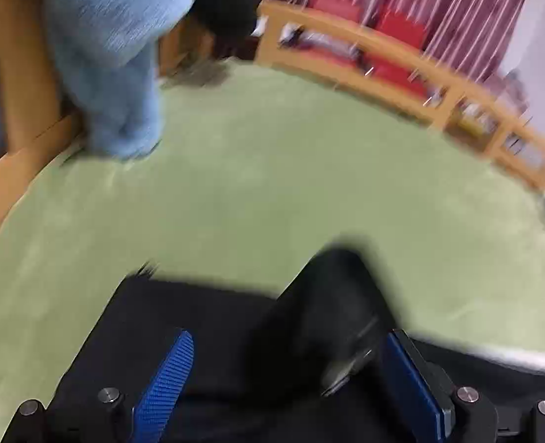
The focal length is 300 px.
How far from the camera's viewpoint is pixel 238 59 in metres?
0.956

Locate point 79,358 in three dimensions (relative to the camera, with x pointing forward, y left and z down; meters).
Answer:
(0.189, 0.156, 0.104)

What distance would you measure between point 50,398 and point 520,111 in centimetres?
267.8

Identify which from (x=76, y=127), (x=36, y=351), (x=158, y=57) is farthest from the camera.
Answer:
(x=158, y=57)

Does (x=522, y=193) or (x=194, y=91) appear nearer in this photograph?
(x=194, y=91)

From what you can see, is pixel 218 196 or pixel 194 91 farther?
pixel 194 91

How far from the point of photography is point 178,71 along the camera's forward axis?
772mm

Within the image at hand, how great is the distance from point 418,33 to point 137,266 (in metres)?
2.267

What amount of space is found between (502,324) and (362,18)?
2.135m

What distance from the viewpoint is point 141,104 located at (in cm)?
42.4

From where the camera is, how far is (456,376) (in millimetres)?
261

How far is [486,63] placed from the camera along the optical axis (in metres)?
1.811

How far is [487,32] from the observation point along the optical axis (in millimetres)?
1628

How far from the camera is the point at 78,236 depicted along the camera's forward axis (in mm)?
300

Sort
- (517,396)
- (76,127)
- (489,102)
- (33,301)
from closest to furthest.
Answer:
(33,301)
(517,396)
(76,127)
(489,102)

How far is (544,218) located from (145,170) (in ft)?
4.537

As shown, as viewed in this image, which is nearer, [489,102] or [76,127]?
[76,127]

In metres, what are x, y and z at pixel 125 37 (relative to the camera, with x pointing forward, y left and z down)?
(0.275, 0.170, -0.217)

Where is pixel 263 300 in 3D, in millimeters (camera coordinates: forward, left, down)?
(274, 9, 73)

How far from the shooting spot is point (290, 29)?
1599 millimetres

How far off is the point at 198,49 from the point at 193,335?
3.043 feet

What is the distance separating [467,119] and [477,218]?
1.302m

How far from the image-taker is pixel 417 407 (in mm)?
67
